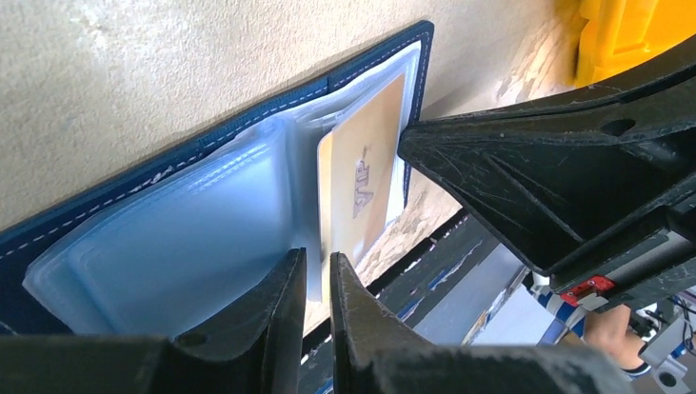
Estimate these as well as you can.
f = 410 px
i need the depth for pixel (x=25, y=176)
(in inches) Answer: 3.1in
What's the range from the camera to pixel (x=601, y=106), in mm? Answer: 144mm
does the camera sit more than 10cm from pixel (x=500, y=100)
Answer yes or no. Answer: yes
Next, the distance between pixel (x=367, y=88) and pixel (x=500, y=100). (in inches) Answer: 6.0in
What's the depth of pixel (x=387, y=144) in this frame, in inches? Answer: 6.6in
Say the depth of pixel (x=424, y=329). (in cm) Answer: 42.8cm
